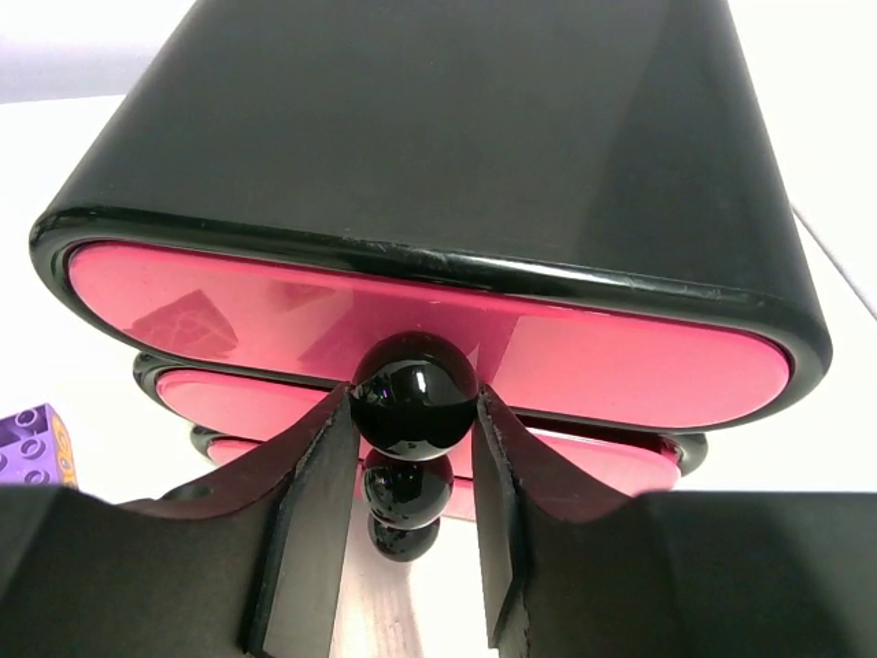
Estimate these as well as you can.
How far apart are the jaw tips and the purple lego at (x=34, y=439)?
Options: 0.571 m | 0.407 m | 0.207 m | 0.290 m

0.207 m

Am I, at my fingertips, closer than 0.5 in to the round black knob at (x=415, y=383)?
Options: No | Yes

No

